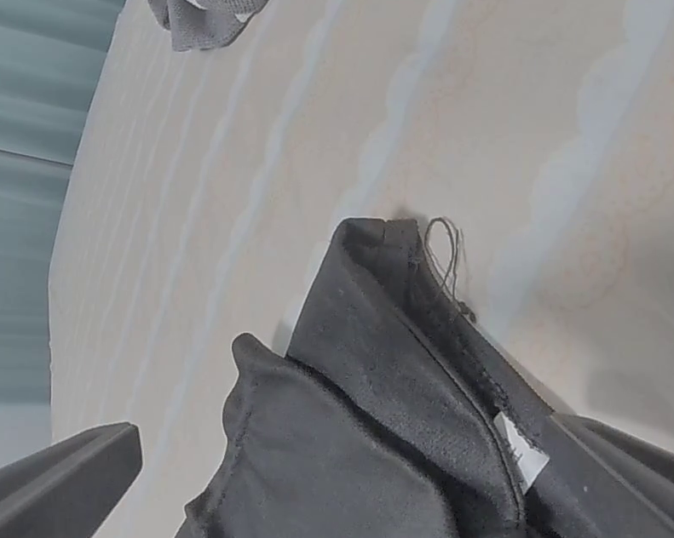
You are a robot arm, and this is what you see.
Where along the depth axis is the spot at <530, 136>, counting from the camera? The image puts the spot at <530, 136> at a depth of 119 millimeters.
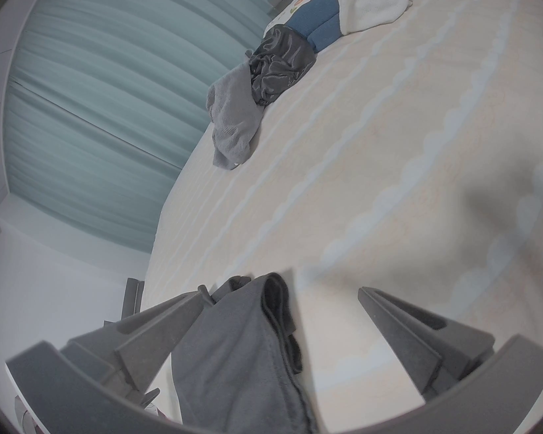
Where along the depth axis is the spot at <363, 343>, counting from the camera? The image puts the spot at <363, 343> at a depth of 86 millimeters.
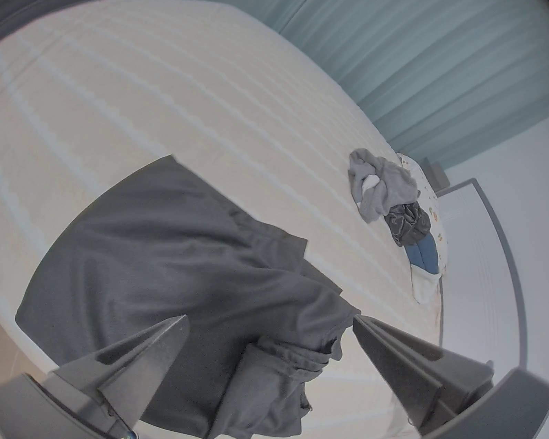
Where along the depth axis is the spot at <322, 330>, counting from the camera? The image puts the spot at <322, 330> at a depth of 191 millimeters.
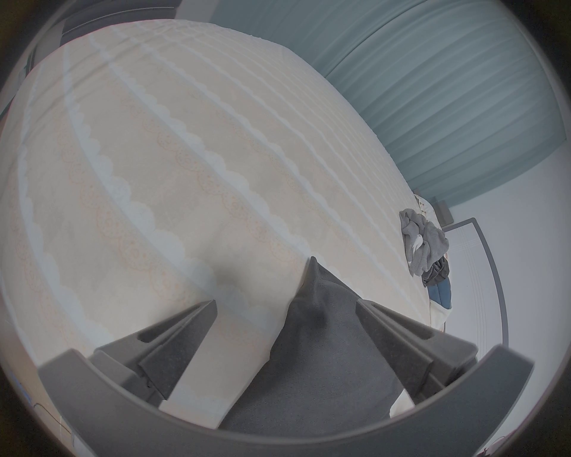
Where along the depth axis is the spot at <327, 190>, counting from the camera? The image puts the spot at <327, 190> at a depth of 214 millimeters.
